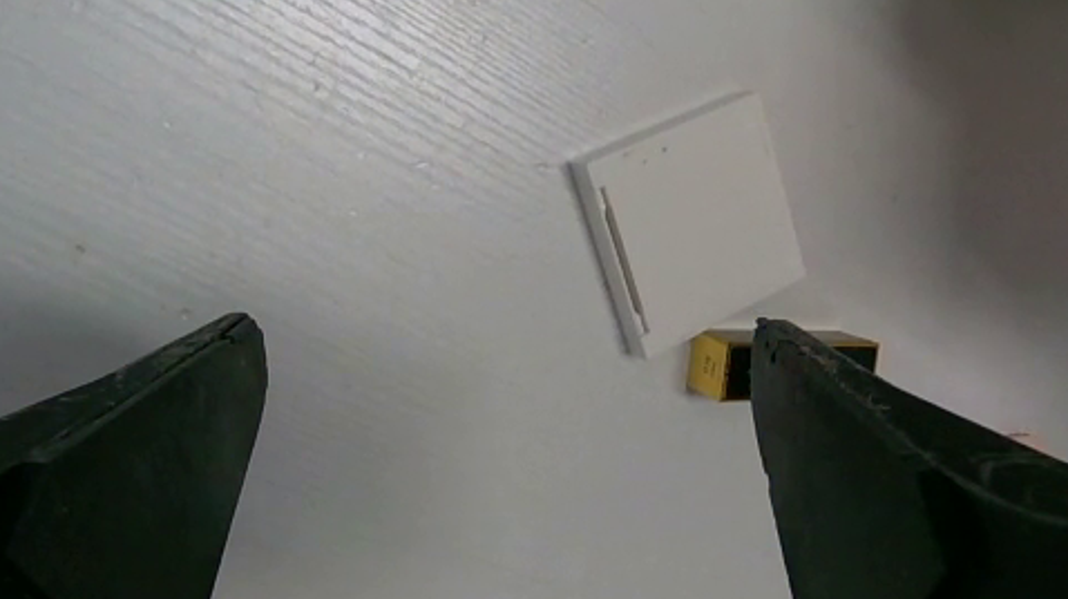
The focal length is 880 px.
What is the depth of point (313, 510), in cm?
28.4
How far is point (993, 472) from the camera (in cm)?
8.1
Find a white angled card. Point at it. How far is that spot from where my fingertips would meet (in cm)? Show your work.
Where the fingertips would meet: pixel (503, 337), depth ≈ 14.9 cm
White angled card: pixel (698, 220), depth ≈ 31.7 cm
Forward = object depth - fingertip depth = 31.7 - 14.9 = 16.8 cm
Right of the fingertips ≈ 6.4 cm
Down from the fingertips ≈ -2.3 cm
Straight-line distance = sqrt(forward^2 + right^2 + down^2) = sqrt(16.8^2 + 6.4^2 + (-2.3)^2) = 18.1 cm
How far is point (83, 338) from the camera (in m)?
0.250
